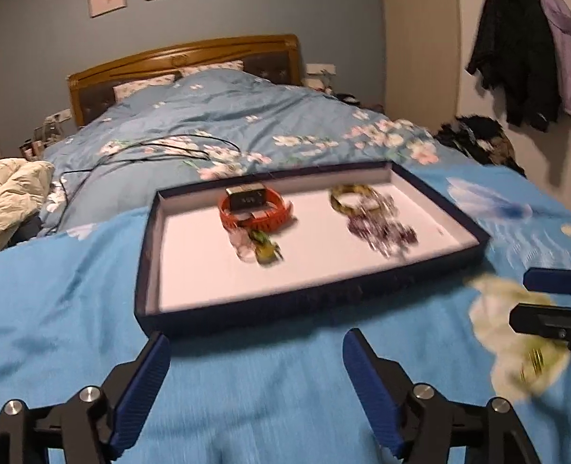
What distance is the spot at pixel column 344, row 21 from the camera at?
6.5 ft
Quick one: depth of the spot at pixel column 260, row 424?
0.4 ft
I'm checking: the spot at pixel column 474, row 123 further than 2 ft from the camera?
Yes
